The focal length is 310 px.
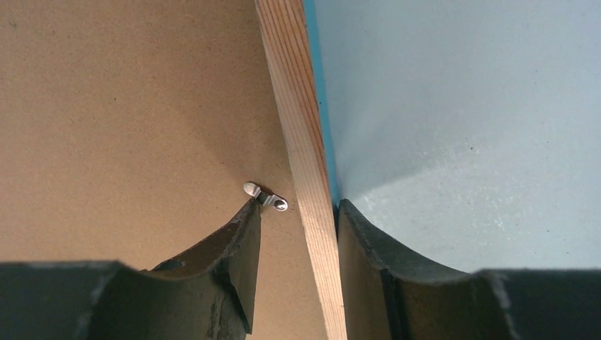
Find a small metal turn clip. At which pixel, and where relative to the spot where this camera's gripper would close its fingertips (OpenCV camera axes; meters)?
[266,197], offset (-0.016, -0.003, -0.001)

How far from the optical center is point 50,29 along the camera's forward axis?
131 millimetres

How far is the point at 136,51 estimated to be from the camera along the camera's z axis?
13.0cm

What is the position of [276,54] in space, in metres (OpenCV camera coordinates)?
(-0.010, -0.045, 0.117)

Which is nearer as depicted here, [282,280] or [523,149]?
[523,149]

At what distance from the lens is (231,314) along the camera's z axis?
0.075 m

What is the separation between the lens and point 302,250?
0.167m

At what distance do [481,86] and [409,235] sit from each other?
79mm

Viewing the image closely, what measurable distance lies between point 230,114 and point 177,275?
0.290 ft

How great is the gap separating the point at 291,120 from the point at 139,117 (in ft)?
0.251

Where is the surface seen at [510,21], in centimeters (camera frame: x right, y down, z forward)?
(6.9, -5.0, 10.1)

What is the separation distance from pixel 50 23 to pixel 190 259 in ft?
0.419

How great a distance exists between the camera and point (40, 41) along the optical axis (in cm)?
13.5

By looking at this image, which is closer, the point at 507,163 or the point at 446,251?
the point at 507,163

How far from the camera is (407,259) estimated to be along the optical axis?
0.077 metres

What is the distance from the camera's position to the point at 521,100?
0.113 m

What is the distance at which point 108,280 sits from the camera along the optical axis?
33 millimetres

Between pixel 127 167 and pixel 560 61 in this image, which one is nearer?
pixel 560 61
